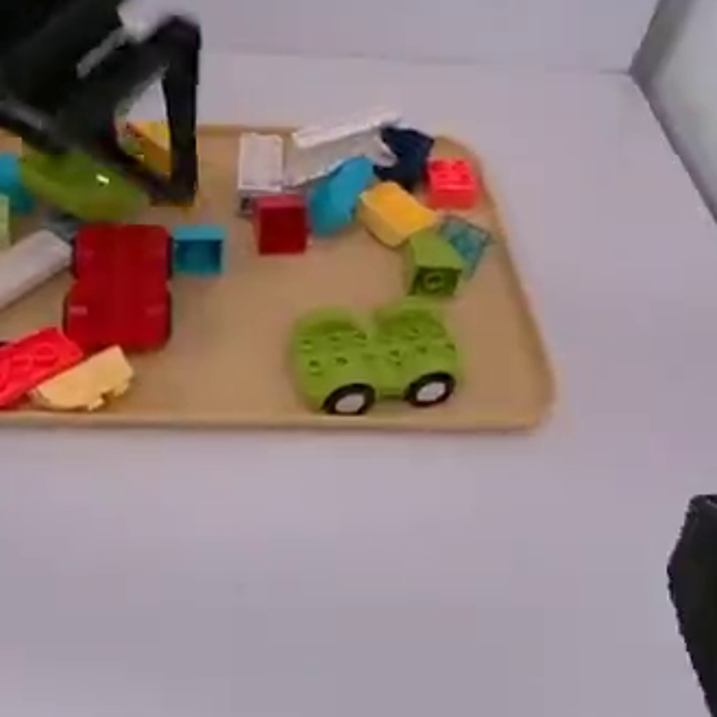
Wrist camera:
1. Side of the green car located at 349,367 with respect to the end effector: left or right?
right
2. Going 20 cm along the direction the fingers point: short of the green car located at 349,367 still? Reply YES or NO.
YES.
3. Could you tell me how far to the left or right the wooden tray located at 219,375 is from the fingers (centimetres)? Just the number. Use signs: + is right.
-3.1
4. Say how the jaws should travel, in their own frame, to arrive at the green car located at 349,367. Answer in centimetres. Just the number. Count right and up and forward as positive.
(4.3, -20.1, 32.6)
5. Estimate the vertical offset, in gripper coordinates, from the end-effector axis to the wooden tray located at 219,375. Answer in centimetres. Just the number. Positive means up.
-21.7
